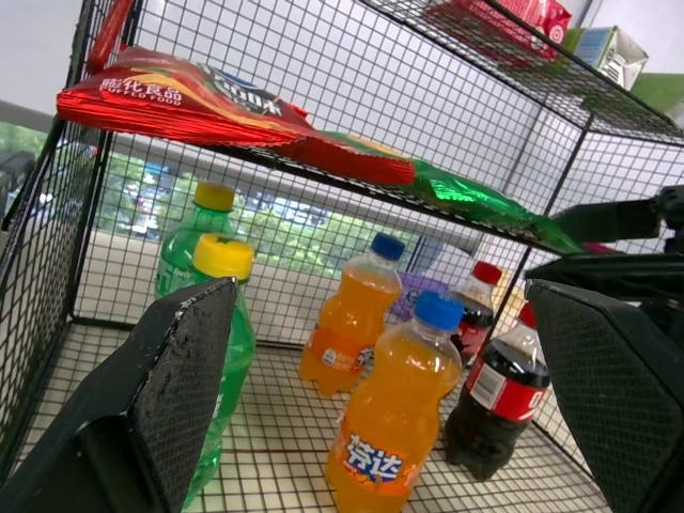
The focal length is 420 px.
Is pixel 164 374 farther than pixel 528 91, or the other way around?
pixel 528 91

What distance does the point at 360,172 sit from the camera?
198mm

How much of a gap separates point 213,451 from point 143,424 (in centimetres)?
20.5

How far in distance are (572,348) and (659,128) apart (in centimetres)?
41.3

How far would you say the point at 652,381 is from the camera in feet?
0.204

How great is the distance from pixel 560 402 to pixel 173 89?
0.568 ft

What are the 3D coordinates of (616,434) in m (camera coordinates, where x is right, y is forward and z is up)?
(0.046, 0.070, -0.029)

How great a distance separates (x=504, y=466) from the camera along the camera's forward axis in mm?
387

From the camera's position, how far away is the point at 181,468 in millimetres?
70

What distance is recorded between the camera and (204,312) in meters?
0.082

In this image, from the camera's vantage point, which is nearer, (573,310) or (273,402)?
(573,310)

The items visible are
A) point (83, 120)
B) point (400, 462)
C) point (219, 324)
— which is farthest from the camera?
point (400, 462)

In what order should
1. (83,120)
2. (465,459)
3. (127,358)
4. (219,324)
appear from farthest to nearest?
(465,459)
(83,120)
(219,324)
(127,358)

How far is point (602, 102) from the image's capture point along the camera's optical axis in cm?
38.0

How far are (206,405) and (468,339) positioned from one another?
0.387 metres

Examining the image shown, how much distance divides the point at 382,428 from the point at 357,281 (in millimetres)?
136

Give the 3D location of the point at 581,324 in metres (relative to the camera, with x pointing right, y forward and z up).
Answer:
(0.046, 0.081, -0.013)

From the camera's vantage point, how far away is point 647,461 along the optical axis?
2.49 inches

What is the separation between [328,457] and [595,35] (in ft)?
1.272

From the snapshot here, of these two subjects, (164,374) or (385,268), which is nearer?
(164,374)

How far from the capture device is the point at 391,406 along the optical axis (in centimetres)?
26.1

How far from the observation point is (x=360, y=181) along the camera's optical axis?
217 mm

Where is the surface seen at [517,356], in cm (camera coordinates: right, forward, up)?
(14.3, 34.2, -7.9)
